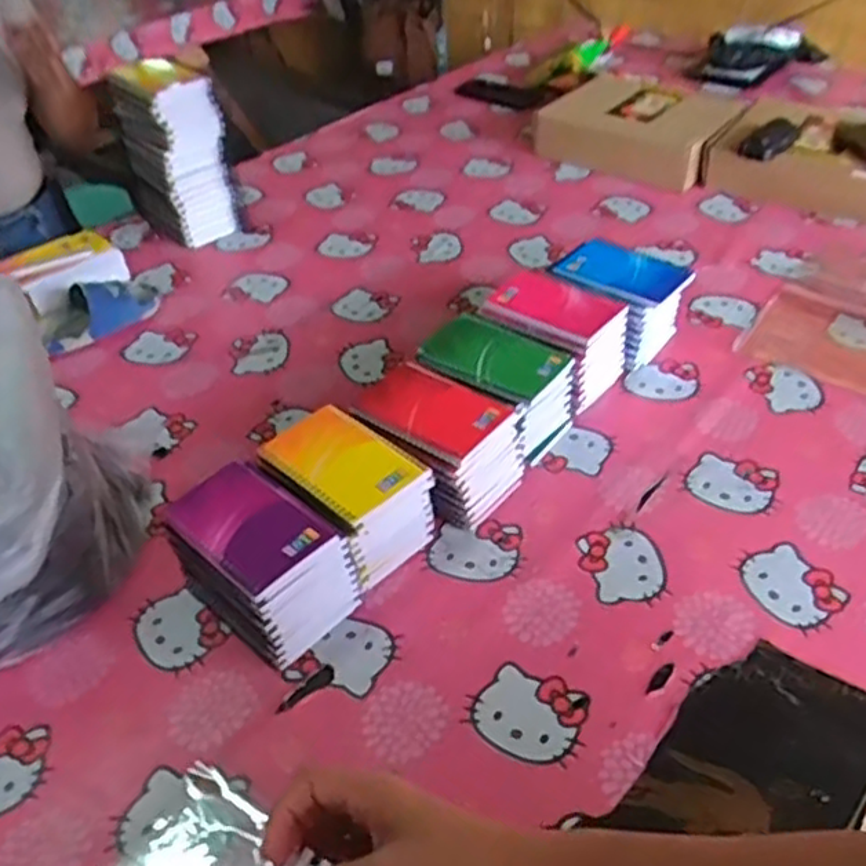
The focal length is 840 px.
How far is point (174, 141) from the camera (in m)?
1.145
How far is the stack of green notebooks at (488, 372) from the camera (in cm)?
85.4
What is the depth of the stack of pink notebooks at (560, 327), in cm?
91.3
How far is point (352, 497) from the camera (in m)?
0.689
